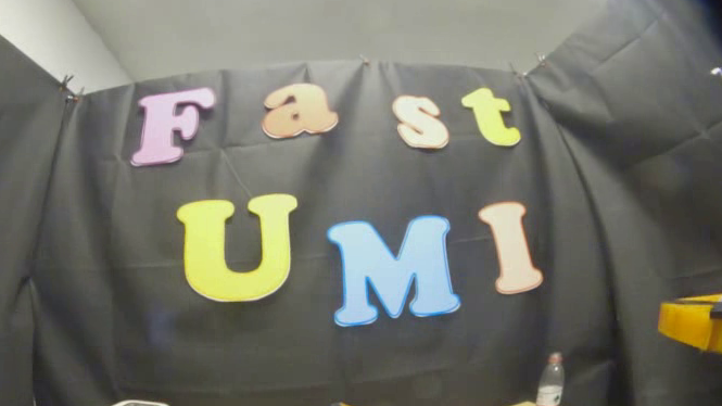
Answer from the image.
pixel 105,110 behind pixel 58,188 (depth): 22.0 cm
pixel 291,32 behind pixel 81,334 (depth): 171.3 cm
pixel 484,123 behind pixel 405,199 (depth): 18.9 cm
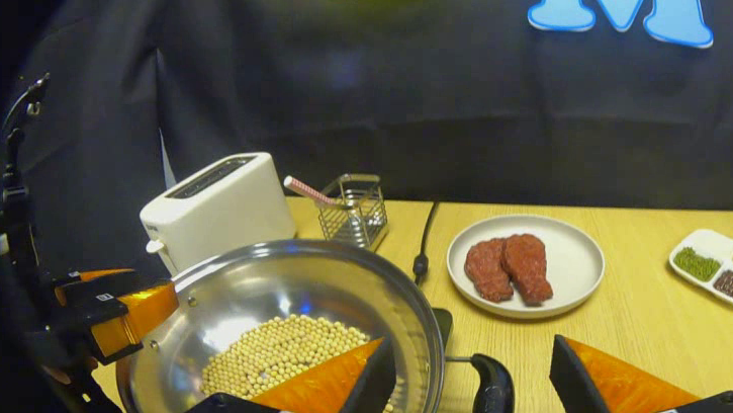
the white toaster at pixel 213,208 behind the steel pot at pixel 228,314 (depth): 8.8 cm
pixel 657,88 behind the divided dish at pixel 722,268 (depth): 12.7 cm
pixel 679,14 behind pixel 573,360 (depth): 16.4 cm
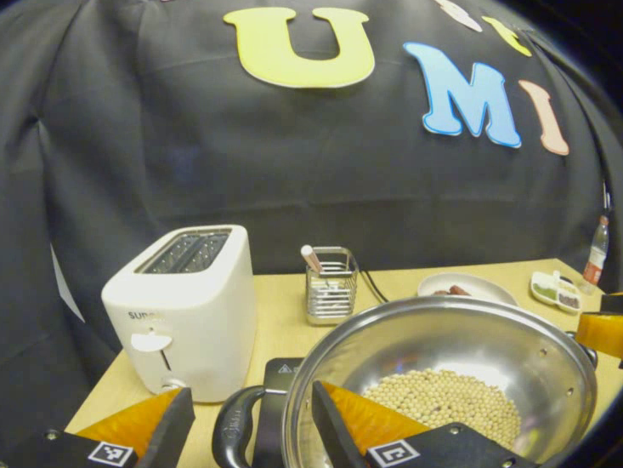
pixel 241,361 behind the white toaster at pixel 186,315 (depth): 7.9 cm
